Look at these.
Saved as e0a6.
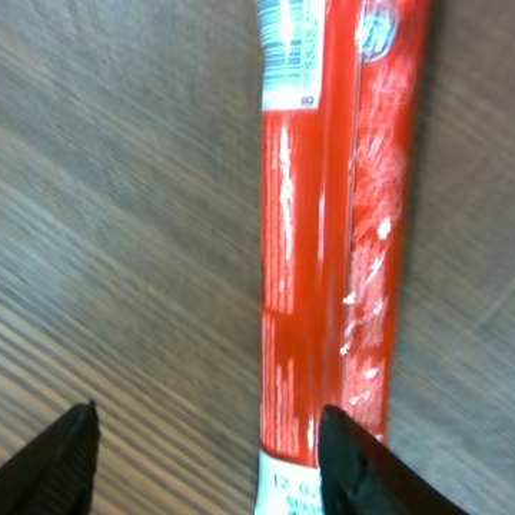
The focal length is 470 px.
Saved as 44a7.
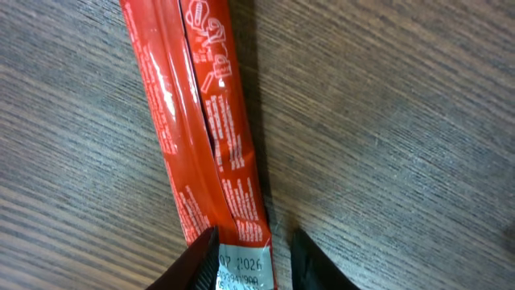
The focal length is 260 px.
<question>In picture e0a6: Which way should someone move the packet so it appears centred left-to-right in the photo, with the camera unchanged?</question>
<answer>Left</answer>
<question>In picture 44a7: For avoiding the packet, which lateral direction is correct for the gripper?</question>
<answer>Right</answer>
